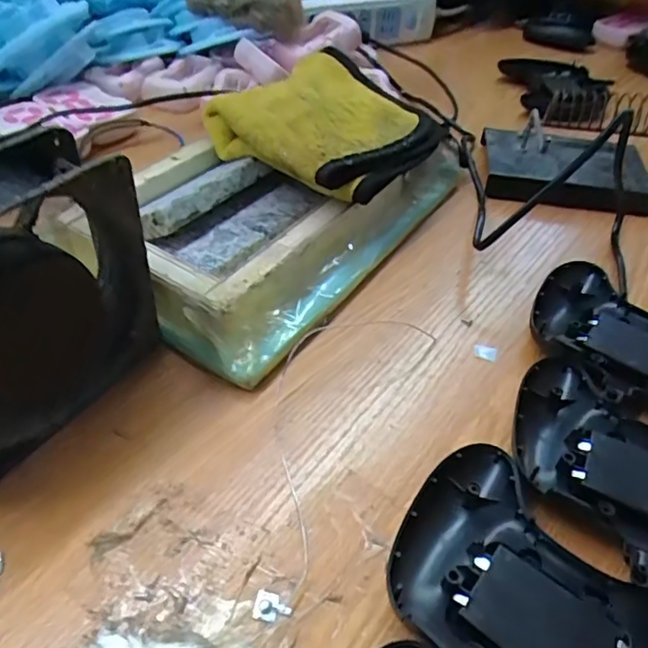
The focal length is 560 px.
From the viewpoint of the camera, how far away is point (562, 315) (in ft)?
1.085

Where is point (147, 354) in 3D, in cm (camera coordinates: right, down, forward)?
(-9.5, 1.7, 30.4)

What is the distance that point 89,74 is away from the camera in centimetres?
53.1

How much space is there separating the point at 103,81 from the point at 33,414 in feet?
1.231

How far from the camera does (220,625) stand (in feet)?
0.699

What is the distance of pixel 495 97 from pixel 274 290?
46.0 cm

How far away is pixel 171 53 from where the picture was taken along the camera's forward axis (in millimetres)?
574

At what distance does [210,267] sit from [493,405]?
17.5 cm

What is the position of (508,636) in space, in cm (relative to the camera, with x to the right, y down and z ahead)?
(6.7, 11.3, 20.4)

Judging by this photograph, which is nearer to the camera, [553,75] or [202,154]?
[202,154]

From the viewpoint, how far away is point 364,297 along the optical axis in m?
0.345

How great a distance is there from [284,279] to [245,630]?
0.567 ft

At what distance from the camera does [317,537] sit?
0.788 feet

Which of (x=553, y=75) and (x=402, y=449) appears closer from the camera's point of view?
(x=402, y=449)

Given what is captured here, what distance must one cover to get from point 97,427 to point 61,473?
1.09 inches

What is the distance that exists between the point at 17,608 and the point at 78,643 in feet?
0.096

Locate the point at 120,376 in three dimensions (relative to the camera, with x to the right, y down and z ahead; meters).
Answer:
(-0.107, 0.027, 0.296)

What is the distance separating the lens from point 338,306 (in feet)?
1.103

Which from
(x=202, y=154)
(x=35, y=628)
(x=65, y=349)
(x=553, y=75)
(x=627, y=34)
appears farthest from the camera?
(x=627, y=34)

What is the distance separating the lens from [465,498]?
250 mm

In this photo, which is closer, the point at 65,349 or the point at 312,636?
the point at 312,636

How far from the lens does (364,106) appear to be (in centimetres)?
41.2

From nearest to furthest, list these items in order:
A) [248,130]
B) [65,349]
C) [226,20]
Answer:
[65,349] < [248,130] < [226,20]
